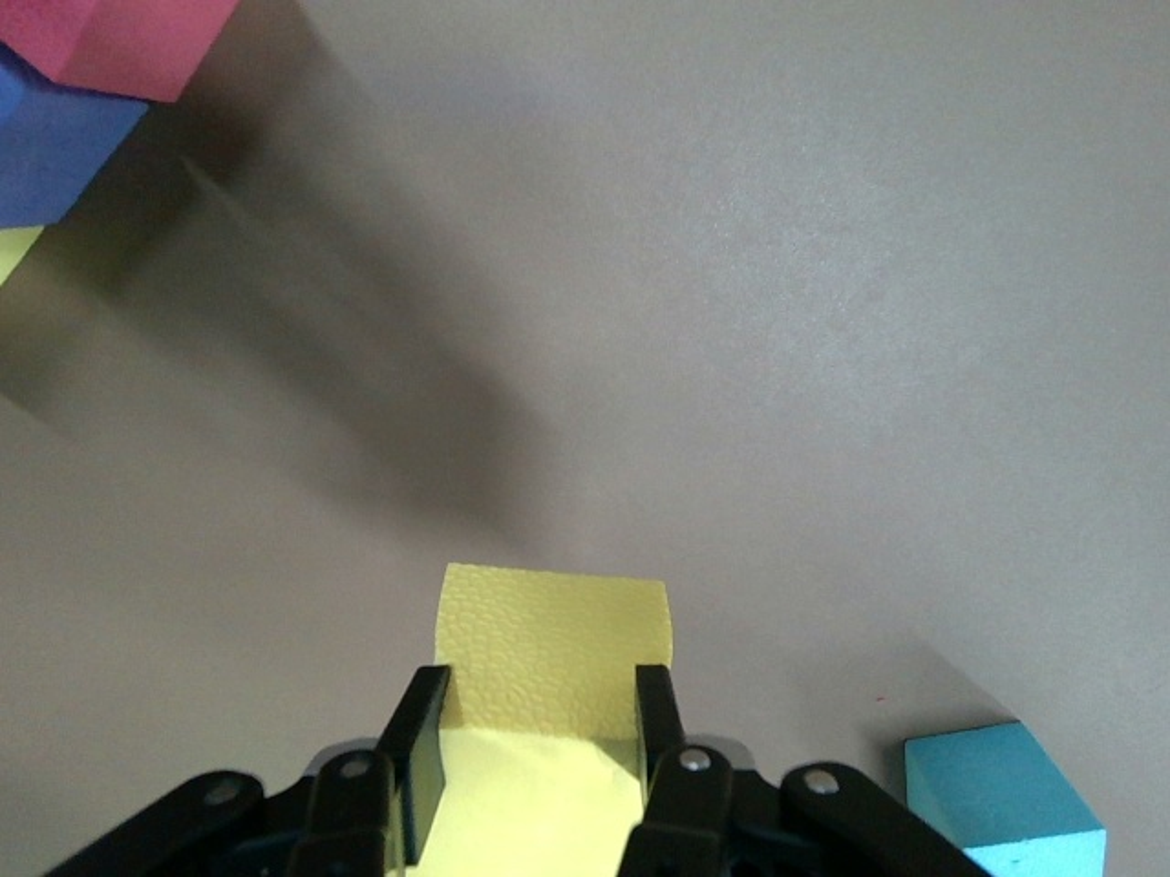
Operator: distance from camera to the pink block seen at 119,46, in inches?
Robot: 7.9 inches
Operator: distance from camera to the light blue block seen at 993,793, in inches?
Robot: 12.4 inches
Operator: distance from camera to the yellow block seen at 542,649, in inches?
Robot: 6.4 inches
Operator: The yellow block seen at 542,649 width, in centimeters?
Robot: 5.3 centimeters
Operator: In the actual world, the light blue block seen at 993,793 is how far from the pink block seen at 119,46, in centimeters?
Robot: 43.2 centimeters
